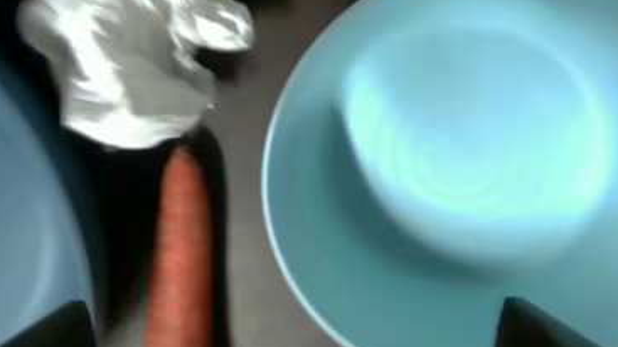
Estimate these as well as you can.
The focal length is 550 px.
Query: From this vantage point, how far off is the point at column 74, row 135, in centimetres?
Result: 20.3 centimetres
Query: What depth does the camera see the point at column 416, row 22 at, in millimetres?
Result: 179 millimetres
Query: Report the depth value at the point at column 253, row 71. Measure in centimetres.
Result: 19.1 centimetres
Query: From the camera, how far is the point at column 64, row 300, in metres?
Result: 0.220 metres
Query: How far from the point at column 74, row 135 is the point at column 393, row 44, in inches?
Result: 4.8 inches
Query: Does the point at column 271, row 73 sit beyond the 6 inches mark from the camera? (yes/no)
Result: yes
